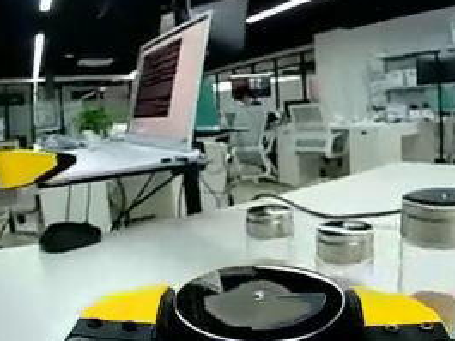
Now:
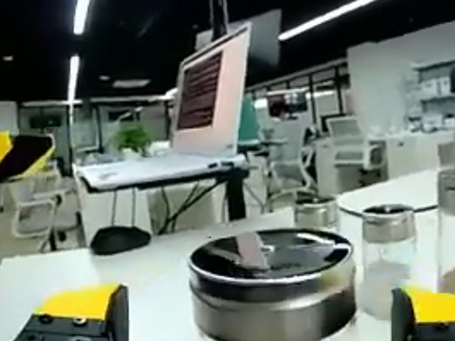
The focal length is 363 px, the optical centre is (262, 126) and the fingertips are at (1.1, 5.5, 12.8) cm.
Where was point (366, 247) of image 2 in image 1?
[317, 266]
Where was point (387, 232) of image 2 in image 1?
[344, 253]
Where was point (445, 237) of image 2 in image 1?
[406, 260]
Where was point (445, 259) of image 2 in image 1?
[405, 280]
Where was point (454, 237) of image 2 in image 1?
[416, 262]
